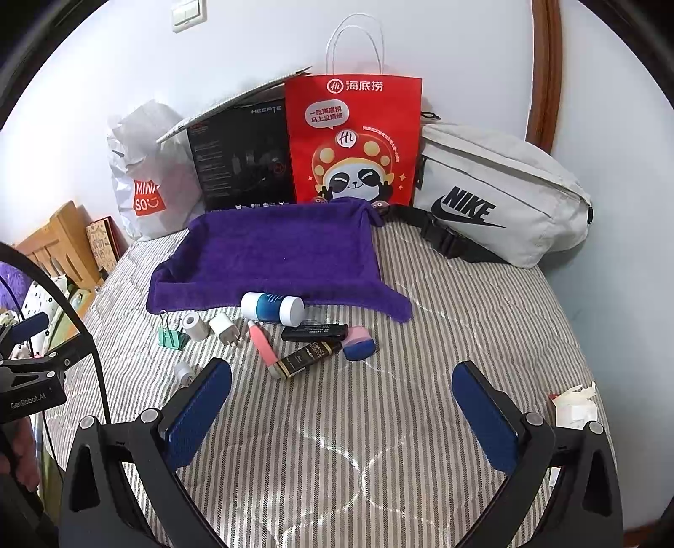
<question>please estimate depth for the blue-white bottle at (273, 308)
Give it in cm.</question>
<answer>~29.8 centimeters</answer>
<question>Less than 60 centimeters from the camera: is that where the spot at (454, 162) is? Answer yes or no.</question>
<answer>Yes</answer>
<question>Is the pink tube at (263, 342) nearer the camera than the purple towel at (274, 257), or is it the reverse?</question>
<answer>The pink tube</answer>
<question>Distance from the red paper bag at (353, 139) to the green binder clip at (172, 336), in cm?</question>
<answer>~42.3 centimeters</answer>
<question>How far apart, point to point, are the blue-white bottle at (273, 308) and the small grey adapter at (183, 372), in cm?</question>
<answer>~13.6 centimeters</answer>
